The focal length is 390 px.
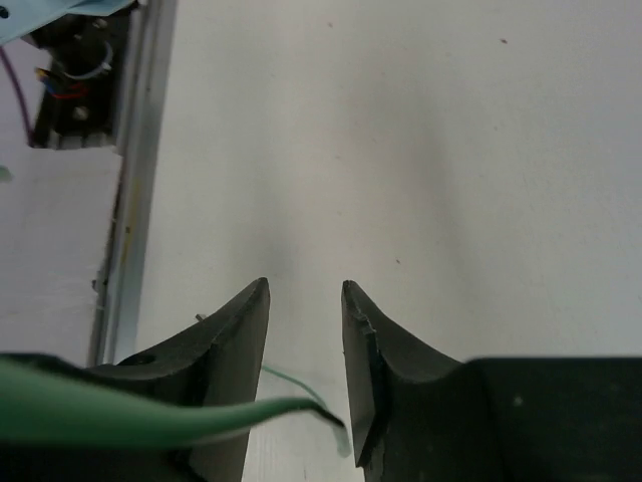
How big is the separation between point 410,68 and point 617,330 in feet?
1.124

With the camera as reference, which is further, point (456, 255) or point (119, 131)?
point (119, 131)

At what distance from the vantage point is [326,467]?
315 mm

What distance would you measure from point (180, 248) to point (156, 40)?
0.318 m

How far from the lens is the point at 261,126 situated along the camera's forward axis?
1.470ft

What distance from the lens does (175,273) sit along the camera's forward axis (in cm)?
39.0

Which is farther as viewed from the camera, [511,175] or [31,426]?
[511,175]

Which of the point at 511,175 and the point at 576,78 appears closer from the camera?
the point at 511,175

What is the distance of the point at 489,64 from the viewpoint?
1.482 ft

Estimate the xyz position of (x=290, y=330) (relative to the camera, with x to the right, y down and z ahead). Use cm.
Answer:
(-2.8, 7.6, 35.9)

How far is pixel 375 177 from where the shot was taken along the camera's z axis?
0.410 metres

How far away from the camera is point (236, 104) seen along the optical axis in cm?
46.2

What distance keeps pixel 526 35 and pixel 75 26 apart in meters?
0.519

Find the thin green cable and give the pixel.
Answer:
(151, 416)

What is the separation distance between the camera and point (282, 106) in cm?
45.5

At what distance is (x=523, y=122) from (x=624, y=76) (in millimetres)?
129

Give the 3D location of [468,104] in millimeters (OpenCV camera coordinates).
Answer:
(164, -158, 434)

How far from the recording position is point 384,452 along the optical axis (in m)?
0.065
